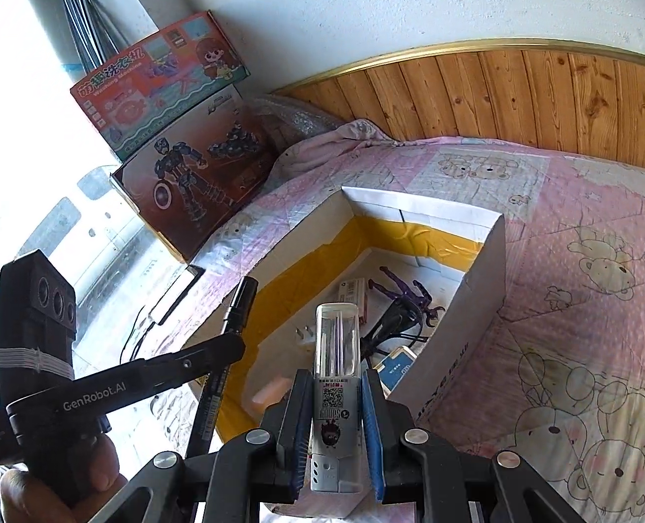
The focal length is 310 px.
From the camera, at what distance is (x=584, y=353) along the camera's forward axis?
214 millimetres

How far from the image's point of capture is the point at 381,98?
0.660 m

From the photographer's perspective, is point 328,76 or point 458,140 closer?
point 458,140

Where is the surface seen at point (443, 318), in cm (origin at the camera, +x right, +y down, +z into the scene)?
(8.3, 3.8, 19.6)

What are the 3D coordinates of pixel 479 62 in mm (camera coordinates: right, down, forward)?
(293, -402, 445)

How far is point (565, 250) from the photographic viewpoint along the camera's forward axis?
307mm

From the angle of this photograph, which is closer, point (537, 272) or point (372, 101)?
point (537, 272)

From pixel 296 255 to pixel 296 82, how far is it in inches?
25.24

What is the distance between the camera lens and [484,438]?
21.4 centimetres

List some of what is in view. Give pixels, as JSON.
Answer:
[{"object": "clear refill case", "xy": [336, 359]}]

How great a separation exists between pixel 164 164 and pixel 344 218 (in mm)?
556

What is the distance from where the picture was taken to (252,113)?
845 mm

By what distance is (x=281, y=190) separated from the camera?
75.6 cm

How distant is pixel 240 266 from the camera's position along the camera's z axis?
62.5 centimetres

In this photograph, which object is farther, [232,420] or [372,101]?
[372,101]

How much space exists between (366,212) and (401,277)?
9.8 cm

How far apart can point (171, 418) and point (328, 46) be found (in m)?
0.852

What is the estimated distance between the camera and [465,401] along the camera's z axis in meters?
0.251
